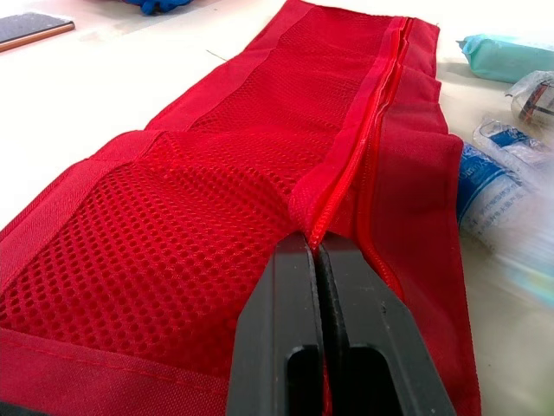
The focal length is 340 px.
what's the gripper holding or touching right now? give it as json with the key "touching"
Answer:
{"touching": "the zipper area of a red mesh pouch"}
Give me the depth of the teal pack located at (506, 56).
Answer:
Close to 26.7 centimetres.
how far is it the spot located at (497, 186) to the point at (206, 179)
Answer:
Around 12.2 centimetres.
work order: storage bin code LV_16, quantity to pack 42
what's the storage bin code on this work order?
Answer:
the storage bin code is LV_16.
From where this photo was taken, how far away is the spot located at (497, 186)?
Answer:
The camera is 14.3 centimetres from the spot located at (497, 186).
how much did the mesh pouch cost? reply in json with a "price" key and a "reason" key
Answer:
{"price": null, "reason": "can't tell the price from a photo"}
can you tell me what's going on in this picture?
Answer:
a dark gripper is at the zipper of a red mesh pouch lying on a pale surface, with a teal pack and some other items off to the right.
